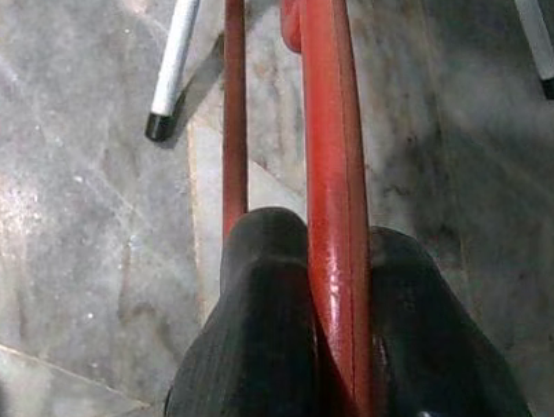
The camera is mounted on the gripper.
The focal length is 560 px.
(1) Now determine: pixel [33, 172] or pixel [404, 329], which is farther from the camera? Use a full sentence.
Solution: Of pixel [33, 172] and pixel [404, 329], the more distant from the viewpoint is pixel [33, 172].
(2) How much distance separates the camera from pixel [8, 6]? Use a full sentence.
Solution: Measured from the camera, pixel [8, 6] is 661 mm away.
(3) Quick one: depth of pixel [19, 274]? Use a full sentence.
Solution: Looking through the camera, pixel [19, 274] is about 606 mm away.
